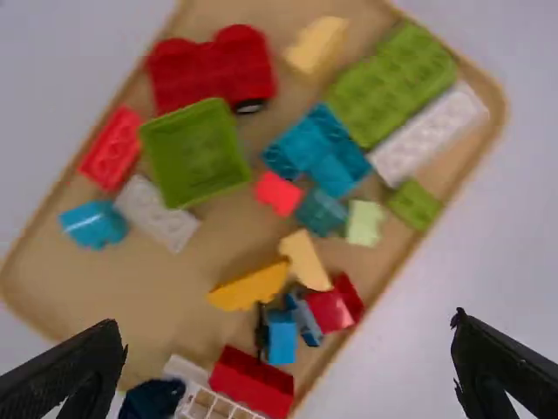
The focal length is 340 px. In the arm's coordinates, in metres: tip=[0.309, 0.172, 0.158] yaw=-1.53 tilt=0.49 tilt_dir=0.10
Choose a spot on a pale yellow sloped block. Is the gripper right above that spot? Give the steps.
Pale yellow sloped block: pixel (304, 260)
Where the gripper would land: (295, 267)
Gap right in the picture: about 0.007 m
Gap up in the picture: about 0.005 m
Picture right, in the arm's axes = (cos(yaw), sin(yaw)) = (cos(-1.53), sin(-1.53)) = (0.041, -0.999)
Picture up, in the arm's axes = (-sin(yaw), cos(yaw)) = (0.999, 0.041)
Move = gap right * picture right + gap up * picture up = 0.007 * (0.041, -0.999) + 0.005 * (0.999, 0.041) = (0.005, -0.007) m
Target = tip + move = (0.309, 0.172) + (0.005, -0.007) = (0.314, 0.165) m
Distance to move = sqrt(0.005^2 + (-0.007)^2) = 0.009 m
Lined up (within 0.02 m)? 0.009 < 0.02, so yes
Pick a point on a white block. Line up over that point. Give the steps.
White block: pixel (429, 131)
Where the gripper would land: (295, 267)
Gap right in the picture: about 0.103 m
Gap up in the picture: about 0.101 m
Picture right, in the arm's axes = (cos(yaw), sin(yaw)) = (cos(-1.53), sin(-1.53)) = (0.041, -0.999)
Picture up, in the arm's axes = (-sin(yaw), cos(yaw)) = (0.999, 0.041)
Move = gap right * picture right + gap up * picture up = 0.103 * (0.041, -0.999) + 0.101 * (0.999, 0.041) = (0.105, -0.099) m
Target = tip + move = (0.309, 0.172) + (0.105, -0.099) = (0.414, 0.073) m
Distance to move = sqrt(0.105^2 + (-0.099)^2) = 0.144 m
Lined up before the move (within 0.02 m)? 0.144 >= 0.02, so no
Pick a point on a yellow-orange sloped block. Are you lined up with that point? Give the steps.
Yellow-orange sloped block: pixel (250, 287)
Where the gripper would land: (295, 267)
Gap right in the picture: about -0.033 m
Gap up in the picture: about -0.015 m
Picture right, in the arm's axes = (cos(yaw), sin(yaw)) = (cos(-1.53), sin(-1.53)) = (0.041, -0.999)
Picture up, in the arm's axes = (-sin(yaw), cos(yaw)) = (0.999, 0.041)
Move = gap right * picture right + gap up * picture up = -0.033 * (0.041, -0.999) + (-0.015) * (0.999, 0.041) = (-0.016, 0.032) m
Target = tip + move = (0.309, 0.172) + (-0.016, 0.032) = (0.293, 0.204) m
Distance to move = sqrt((-0.016)^2 + 0.032^2) = 0.036 m
Lined up (within 0.02 m)? 0.036 >= 0.02, so no
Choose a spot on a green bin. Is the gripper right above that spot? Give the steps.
Green bin: pixel (193, 153)
Where the gripper would land: (295, 267)
Gap right in the picture: about -0.071 m
Gap up in the picture: about 0.083 m
Picture right, in the arm's axes = (cos(yaw), sin(yaw)) = (cos(-1.53), sin(-1.53)) = (0.041, -0.999)
Picture up, in the arm's axes = (-sin(yaw), cos(yaw)) = (0.999, 0.041)
Move = gap right * picture right + gap up * picture up = -0.071 * (0.041, -0.999) + 0.083 * (0.999, 0.041) = (0.080, 0.074) m
Target = tip + move = (0.309, 0.172) + (0.080, 0.074) = (0.389, 0.246) m
Distance to move = sqrt(0.080^2 + 0.074^2) = 0.109 m
Lined up (within 0.02 m)? 0.109 >= 0.02, so no
